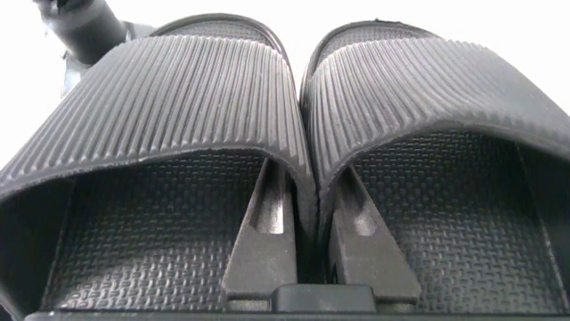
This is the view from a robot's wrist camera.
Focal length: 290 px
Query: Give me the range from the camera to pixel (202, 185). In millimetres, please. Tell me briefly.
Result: 113 mm or so.
